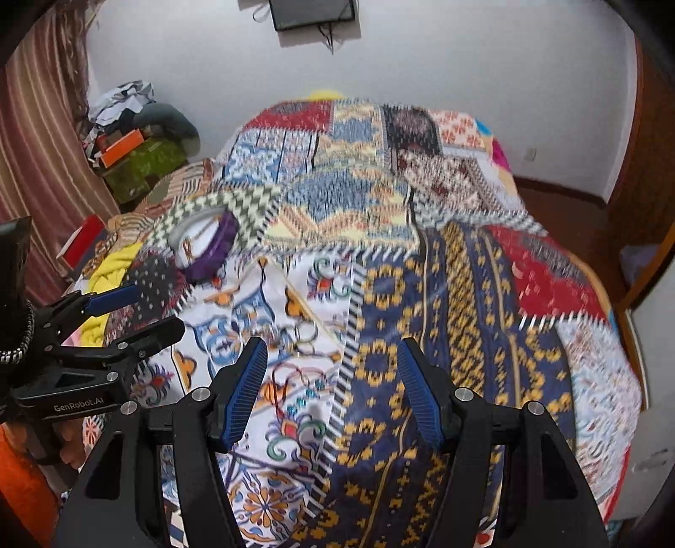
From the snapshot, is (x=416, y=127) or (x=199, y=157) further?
(x=199, y=157)

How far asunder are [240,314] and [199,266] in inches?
3.17

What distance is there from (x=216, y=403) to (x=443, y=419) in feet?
0.23

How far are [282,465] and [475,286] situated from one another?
0.21 meters

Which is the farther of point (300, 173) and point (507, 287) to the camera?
point (300, 173)

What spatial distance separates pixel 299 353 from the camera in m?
0.22

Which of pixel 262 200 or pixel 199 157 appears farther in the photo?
pixel 199 157

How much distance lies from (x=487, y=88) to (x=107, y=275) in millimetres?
1724

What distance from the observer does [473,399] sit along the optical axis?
0.226ft

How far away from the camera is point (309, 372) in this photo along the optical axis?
20.5cm

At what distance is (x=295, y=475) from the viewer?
0.484 ft

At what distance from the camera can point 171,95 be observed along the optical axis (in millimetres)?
1117

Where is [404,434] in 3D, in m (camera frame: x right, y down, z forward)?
(0.046, 0.095, 0.134)

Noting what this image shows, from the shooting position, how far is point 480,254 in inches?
8.61

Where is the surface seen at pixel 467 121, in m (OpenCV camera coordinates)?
(0.386, -0.438, 0.556)

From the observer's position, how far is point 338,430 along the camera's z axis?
17.1 cm

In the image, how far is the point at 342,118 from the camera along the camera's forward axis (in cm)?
61.1
